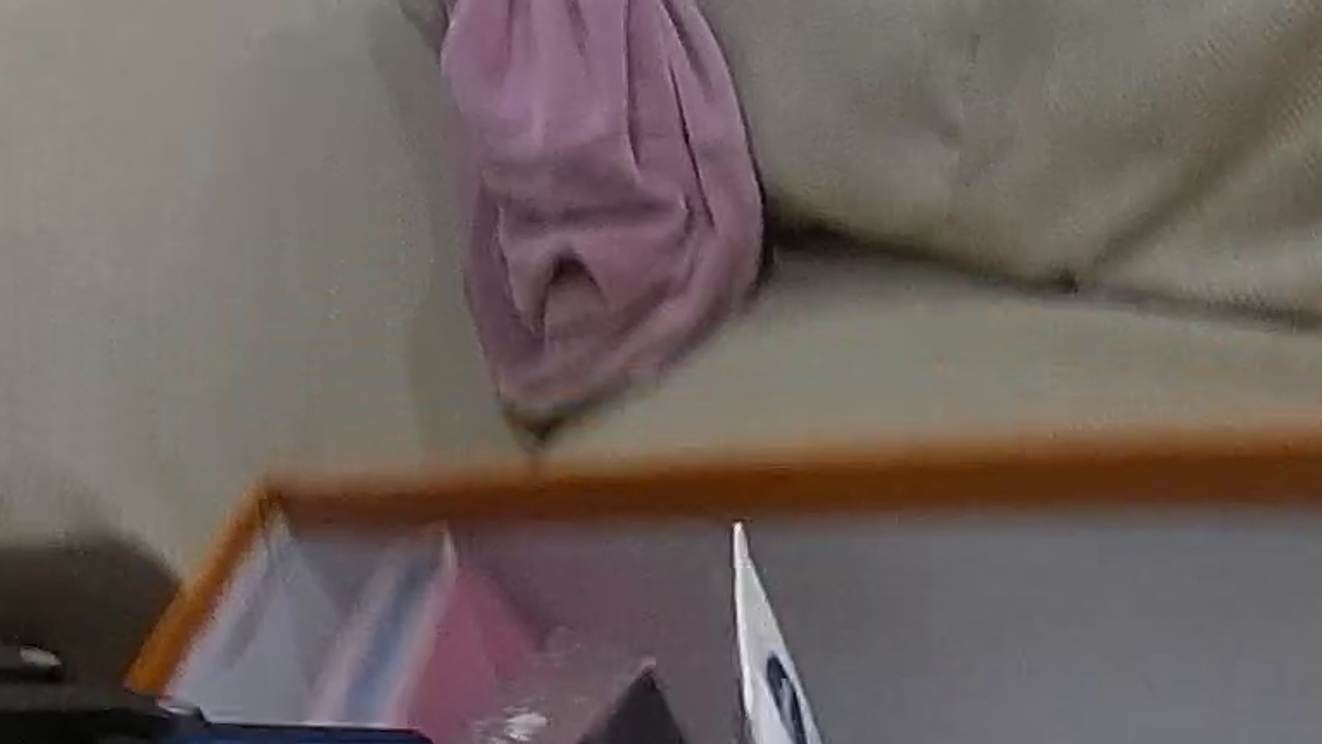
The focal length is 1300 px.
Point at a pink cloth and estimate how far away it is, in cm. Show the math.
Position in the image: (615, 228)
Edges: (468, 134), (732, 83)
Size in the image = sqrt((732 - 468)**2 + (134 - 83)**2) = 269 px
True size ~ 8.9 cm
Distance from the camera = focal length * true size / size in the image = 1300 * 8.9 / 269 = 43.0 cm
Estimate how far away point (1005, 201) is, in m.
0.371
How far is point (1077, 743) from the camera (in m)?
0.243
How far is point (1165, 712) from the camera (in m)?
0.226
